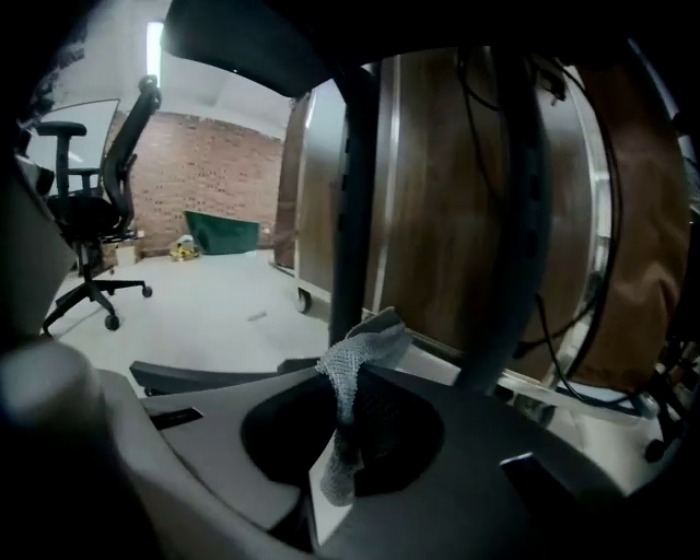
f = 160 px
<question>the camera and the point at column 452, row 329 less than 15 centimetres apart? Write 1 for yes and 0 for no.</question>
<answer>0</answer>
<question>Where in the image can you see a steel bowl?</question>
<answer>no steel bowl visible</answer>
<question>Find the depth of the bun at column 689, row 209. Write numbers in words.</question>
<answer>not in the image</answer>
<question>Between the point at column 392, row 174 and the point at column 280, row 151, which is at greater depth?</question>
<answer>the point at column 280, row 151</answer>
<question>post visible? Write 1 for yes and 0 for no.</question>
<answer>1</answer>
